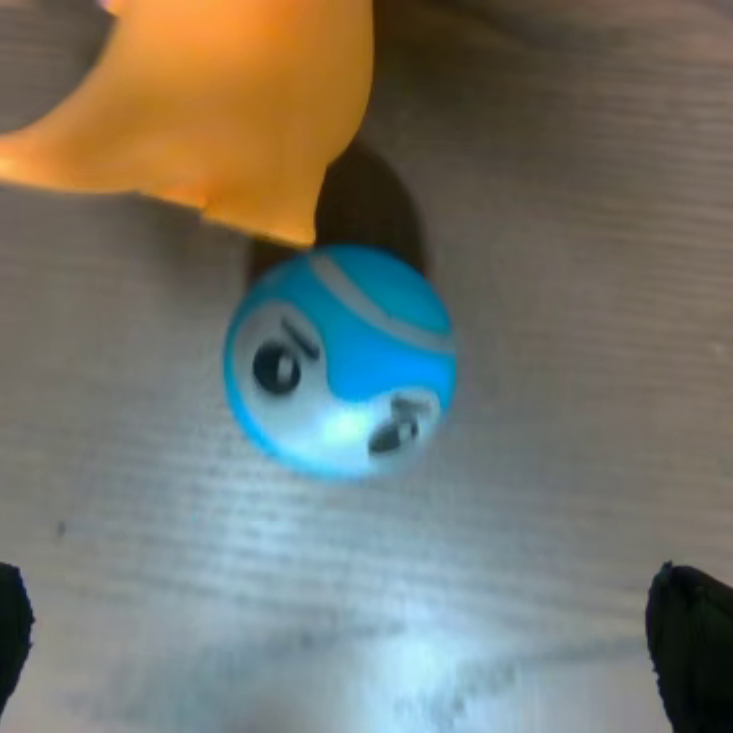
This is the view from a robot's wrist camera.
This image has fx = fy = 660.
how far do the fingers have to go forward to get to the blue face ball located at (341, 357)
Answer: ~2.2 in
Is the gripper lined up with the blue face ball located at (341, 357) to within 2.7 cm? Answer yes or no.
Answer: Yes
